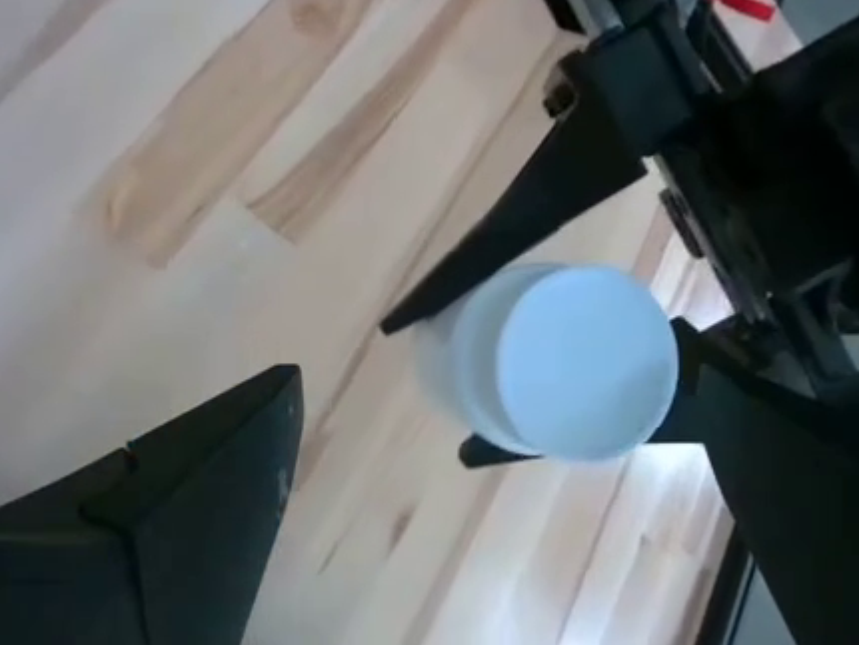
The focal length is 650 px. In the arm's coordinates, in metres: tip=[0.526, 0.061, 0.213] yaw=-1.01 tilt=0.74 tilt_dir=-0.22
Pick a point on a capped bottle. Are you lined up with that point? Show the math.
Capped bottle: pixel (570, 360)
Where the gripper would land, going straight down: (509, 396)
Offset right in the image ≈ 0.011 m
Offset up in the image ≈ 0.007 m
Image right, in the arm's axes = (cos(yaw), sin(yaw)) = (cos(-1.01), sin(-1.01)) = (0.532, -0.847)
Image up, in the arm's axes = (-sin(yaw), cos(yaw)) = (0.847, 0.532)
Move = offset right * image right + offset up * image up = 0.011 * (0.532, -0.847) + 0.007 * (0.847, 0.532) = (0.012, -0.006) m
Target = tip + move = (0.526, 0.061) + (0.012, -0.006) = (0.538, 0.055) m
Length of the move = sqrt(0.012^2 + (-0.006)^2) = 0.013 m
Lined up (within 0.02 m)? 0.013 < 0.02, so yes
